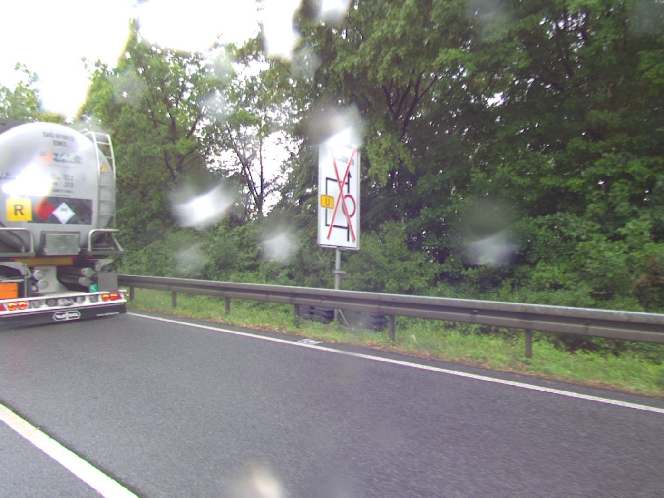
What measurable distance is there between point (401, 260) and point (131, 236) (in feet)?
18.1

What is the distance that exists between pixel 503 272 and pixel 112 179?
25.4ft

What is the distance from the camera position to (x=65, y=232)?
8.41 m

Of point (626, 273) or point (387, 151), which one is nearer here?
point (626, 273)

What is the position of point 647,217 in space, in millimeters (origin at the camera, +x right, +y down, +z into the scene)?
(5020, -489, 7765)

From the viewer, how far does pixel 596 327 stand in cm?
546

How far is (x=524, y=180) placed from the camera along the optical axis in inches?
351

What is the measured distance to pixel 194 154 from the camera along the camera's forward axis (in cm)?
1872

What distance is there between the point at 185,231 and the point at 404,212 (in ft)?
27.4

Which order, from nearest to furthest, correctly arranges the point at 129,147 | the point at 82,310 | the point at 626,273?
the point at 626,273
the point at 82,310
the point at 129,147

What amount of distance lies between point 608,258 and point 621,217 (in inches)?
35.0

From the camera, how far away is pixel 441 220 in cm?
1013

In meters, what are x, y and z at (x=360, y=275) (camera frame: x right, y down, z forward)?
(0.56, 0.52, 9.66)

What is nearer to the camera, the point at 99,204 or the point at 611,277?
the point at 611,277

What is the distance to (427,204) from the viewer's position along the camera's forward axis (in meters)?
10.5

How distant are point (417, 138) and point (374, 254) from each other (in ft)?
12.2

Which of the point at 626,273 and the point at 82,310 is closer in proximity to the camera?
the point at 626,273

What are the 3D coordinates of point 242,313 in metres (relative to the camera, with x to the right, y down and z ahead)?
(-1.98, 1.39, 10.47)

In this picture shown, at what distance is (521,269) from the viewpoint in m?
9.44

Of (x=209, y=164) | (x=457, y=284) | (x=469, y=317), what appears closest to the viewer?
(x=469, y=317)

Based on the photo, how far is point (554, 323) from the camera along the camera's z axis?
5.70 m

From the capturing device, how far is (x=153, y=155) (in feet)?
49.5

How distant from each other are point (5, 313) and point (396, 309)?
21.2 ft
